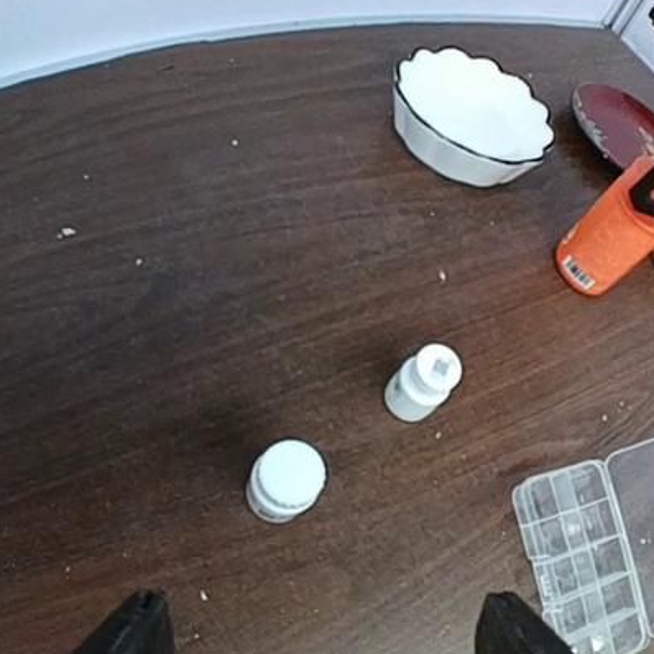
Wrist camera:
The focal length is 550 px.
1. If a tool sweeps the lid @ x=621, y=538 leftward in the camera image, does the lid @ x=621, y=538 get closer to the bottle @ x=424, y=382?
yes
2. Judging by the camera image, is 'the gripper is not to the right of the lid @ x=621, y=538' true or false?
true
